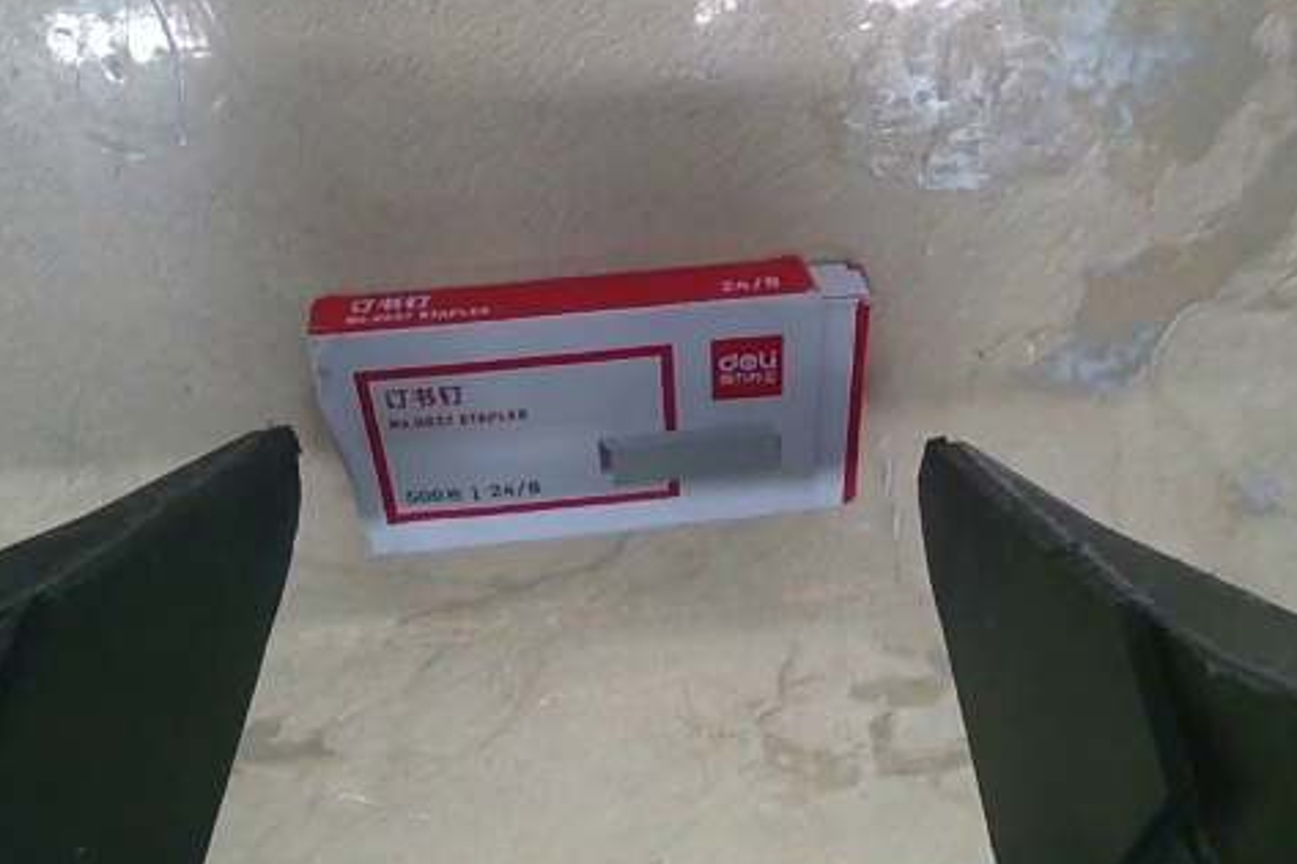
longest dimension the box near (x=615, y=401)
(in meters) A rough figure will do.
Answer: 0.07
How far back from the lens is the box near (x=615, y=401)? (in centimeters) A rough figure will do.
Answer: 15
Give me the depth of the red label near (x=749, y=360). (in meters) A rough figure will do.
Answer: 0.15
